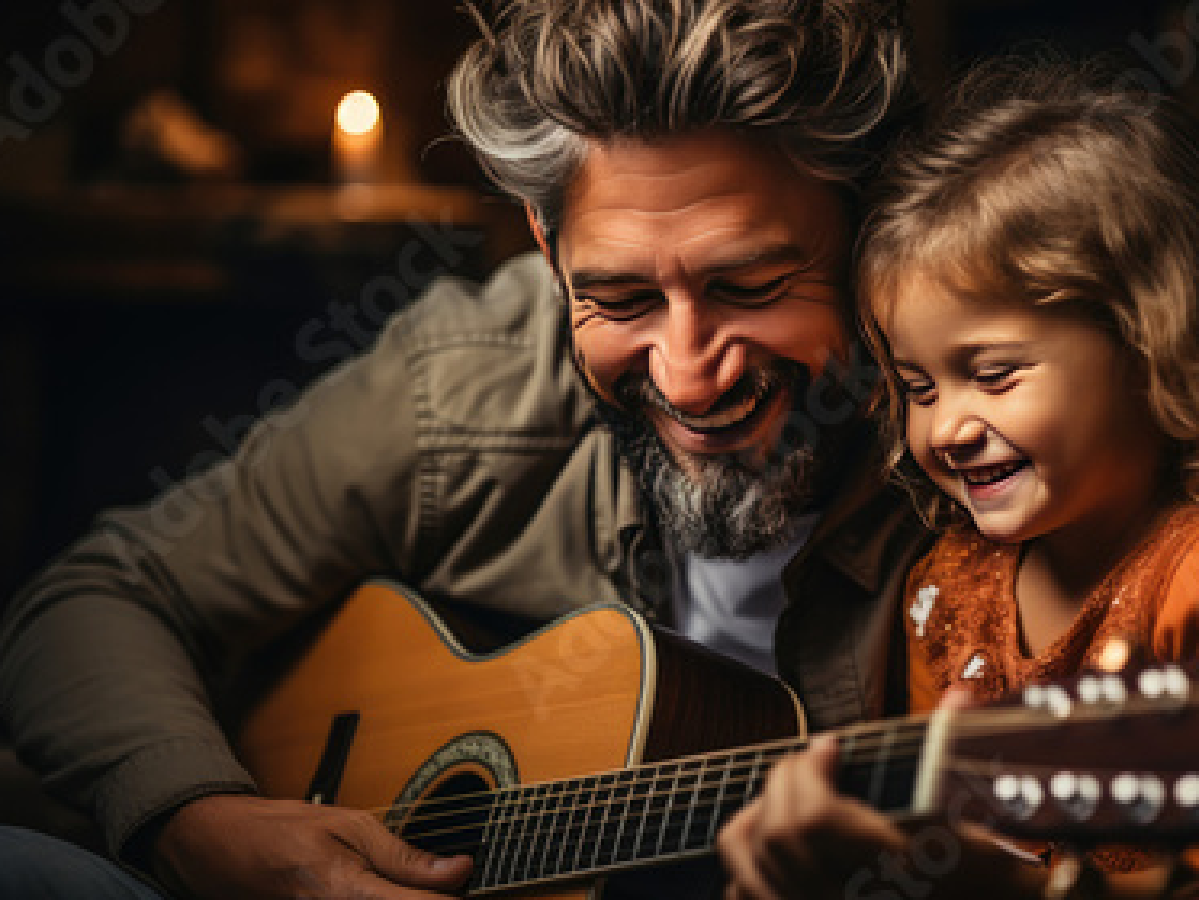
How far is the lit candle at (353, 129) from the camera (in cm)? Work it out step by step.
Endpoints: (356, 89), (356, 181)
Actual span ≈ 15.4 cm
Span in the image = 181 - 89 = 92 px
Focal length ≈ 1360 px
Depth = focal length * actual span / span in the image = 1360 * 15.4 / 92 = 227.7 cm
